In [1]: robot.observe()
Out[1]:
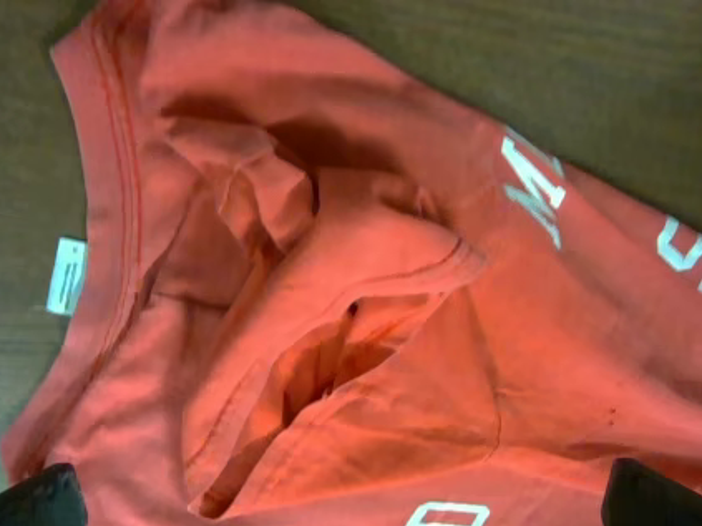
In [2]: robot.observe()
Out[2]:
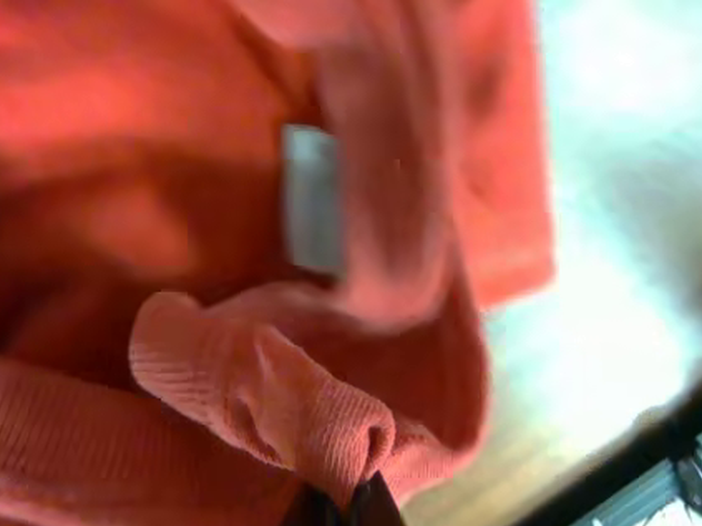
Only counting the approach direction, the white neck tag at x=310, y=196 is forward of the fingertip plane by 8.1 cm.
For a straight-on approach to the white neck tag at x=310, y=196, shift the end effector 1.0 cm to the left and 3.1 cm up.
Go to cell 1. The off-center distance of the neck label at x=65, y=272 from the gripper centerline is 12.4 cm to the left.
